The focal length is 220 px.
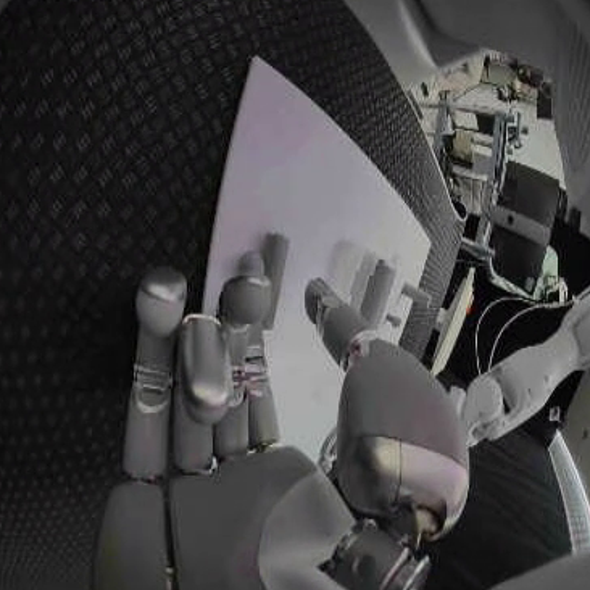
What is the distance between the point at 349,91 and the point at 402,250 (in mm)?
180

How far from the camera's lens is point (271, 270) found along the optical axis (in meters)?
0.126

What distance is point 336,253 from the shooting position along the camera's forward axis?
0.183m

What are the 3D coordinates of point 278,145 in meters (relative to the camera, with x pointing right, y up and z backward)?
(-0.009, 0.073, -0.121)

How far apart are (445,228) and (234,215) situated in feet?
1.603

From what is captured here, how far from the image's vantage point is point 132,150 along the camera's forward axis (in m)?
0.076

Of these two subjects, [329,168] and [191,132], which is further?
[329,168]

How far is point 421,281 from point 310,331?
12.00 inches

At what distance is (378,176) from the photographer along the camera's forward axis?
19.3 centimetres

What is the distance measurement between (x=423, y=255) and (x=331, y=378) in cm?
24.5

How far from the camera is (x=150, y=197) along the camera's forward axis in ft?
0.291

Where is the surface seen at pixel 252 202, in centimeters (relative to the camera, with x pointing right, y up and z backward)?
(-2.4, 4.4, -12.1)

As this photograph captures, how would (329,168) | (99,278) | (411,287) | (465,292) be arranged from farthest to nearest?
(465,292)
(411,287)
(329,168)
(99,278)

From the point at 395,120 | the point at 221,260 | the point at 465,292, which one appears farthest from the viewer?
the point at 465,292

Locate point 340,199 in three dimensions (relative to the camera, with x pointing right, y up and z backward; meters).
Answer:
(0.038, 0.063, -0.169)

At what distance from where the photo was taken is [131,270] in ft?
0.298

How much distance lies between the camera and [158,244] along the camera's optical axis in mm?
98

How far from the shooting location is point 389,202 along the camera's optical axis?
218 mm

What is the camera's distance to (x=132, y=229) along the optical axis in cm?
8.7

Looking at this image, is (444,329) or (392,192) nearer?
(392,192)

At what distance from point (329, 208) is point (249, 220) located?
0.069 m

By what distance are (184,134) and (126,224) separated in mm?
46

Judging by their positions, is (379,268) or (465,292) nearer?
(379,268)
